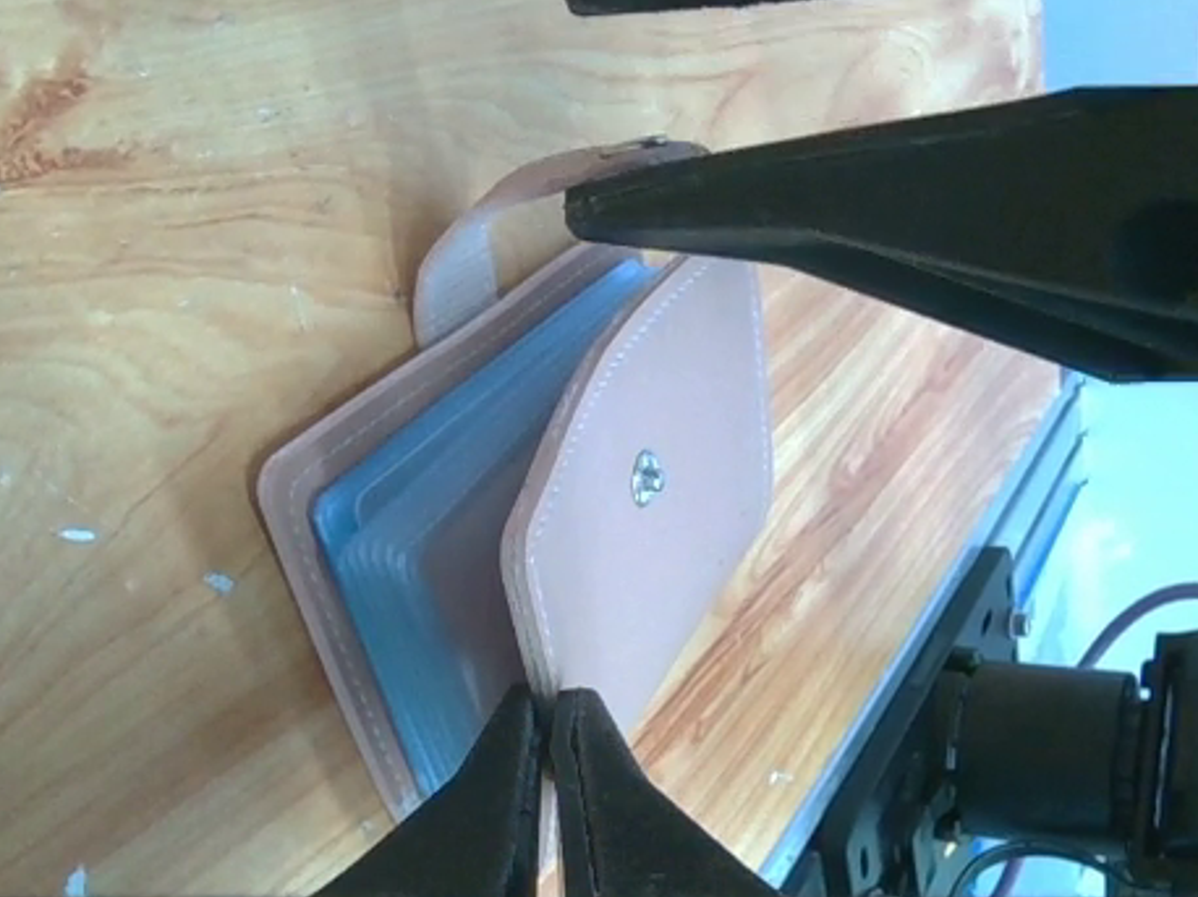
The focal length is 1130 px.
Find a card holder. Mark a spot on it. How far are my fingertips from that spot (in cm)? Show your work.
Where the fingertips would meet: pixel (558, 712), depth ~ 14.9 cm
Card holder: pixel (477, 592), depth ~ 16.8 cm
Forward = object depth - fingertip depth = 16.8 - 14.9 = 1.9 cm
Right of the fingertips ~ -1.2 cm
Down from the fingertips ~ -1.5 cm
Total distance = sqrt(forward**2 + right**2 + down**2) = sqrt(1.9**2 + (-1.2)**2 + (-1.5)**2) = 2.7 cm
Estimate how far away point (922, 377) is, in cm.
38.4
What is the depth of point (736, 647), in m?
0.276
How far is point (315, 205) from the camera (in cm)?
15.7
